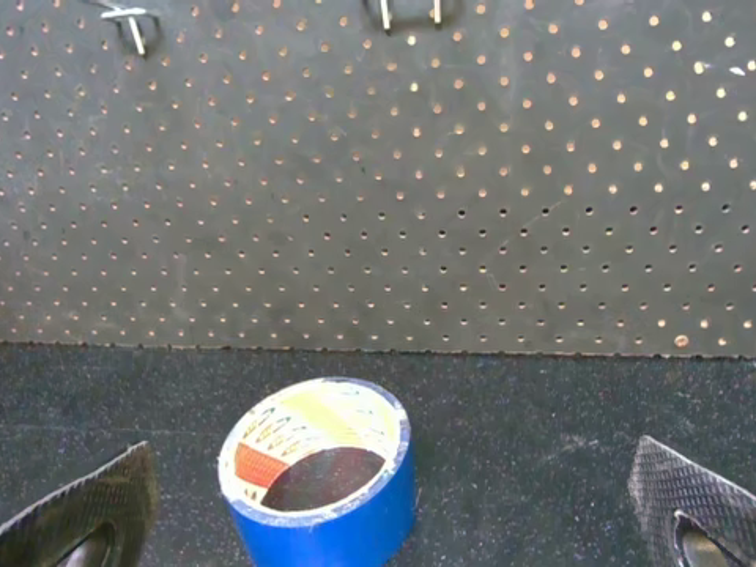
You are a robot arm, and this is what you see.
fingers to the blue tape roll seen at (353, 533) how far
About 13.8 cm.

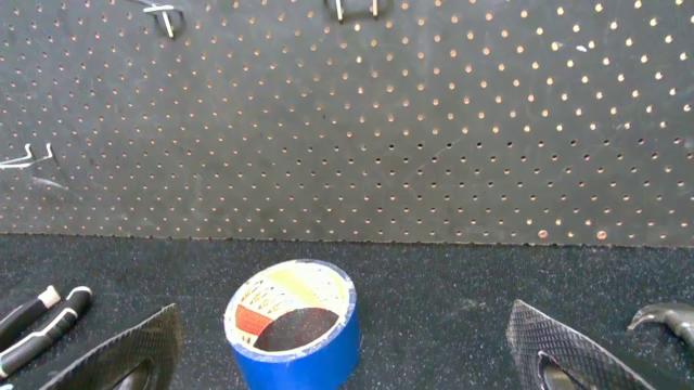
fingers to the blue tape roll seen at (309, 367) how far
About 13.5 cm.

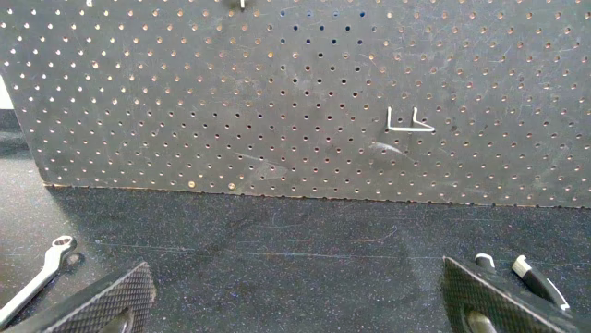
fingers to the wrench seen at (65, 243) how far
About 32.6 cm.

